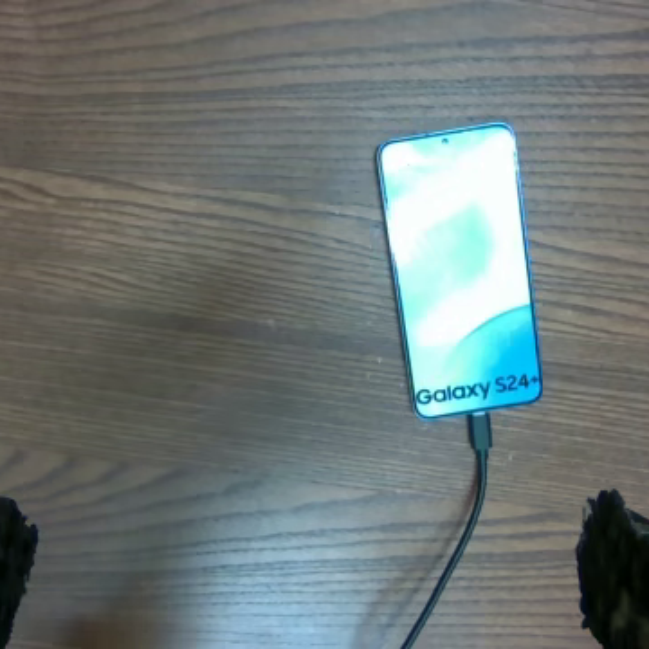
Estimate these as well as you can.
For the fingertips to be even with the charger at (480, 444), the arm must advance 205 mm.
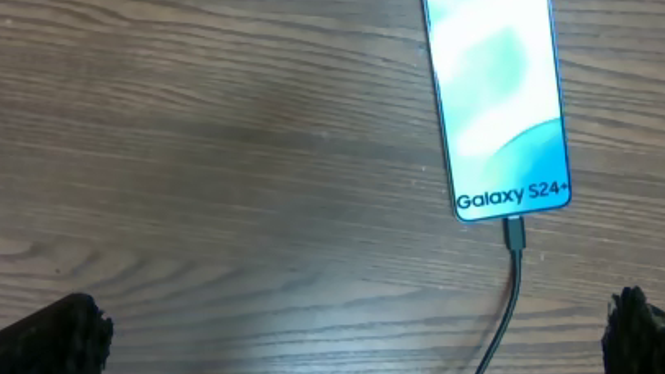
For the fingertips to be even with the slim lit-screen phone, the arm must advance 236 mm.
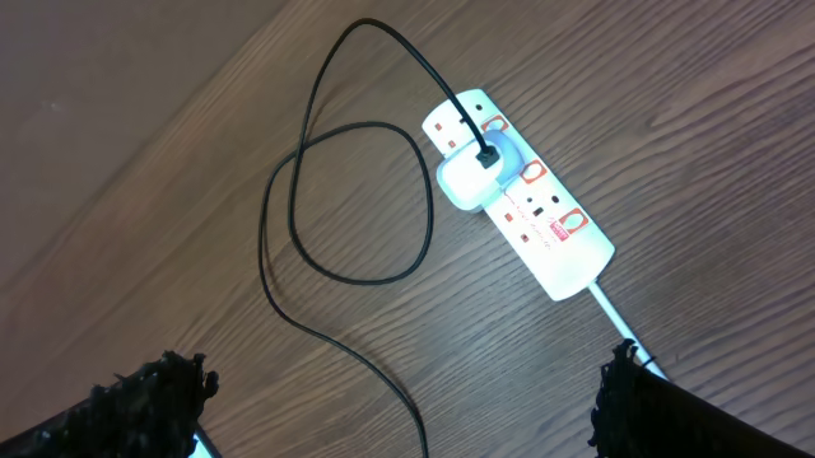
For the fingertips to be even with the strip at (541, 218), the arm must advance 247 mm.
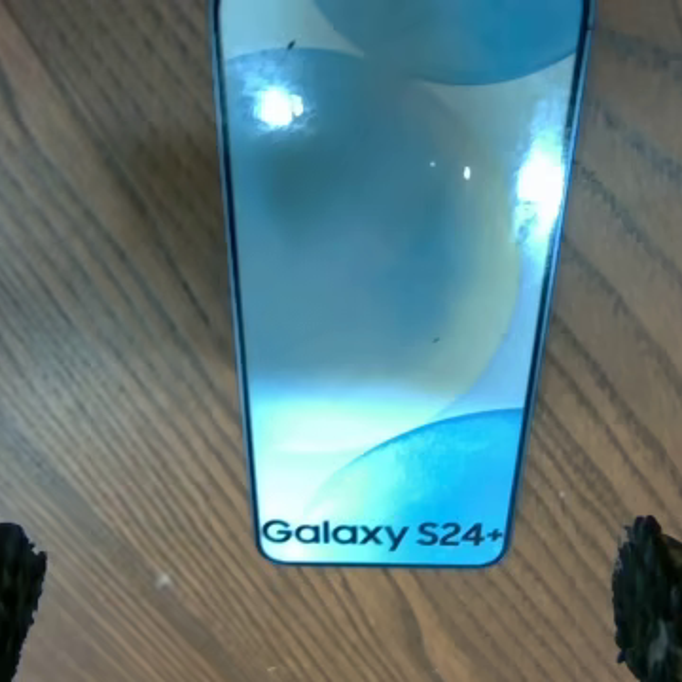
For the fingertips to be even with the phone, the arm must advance 65 mm.
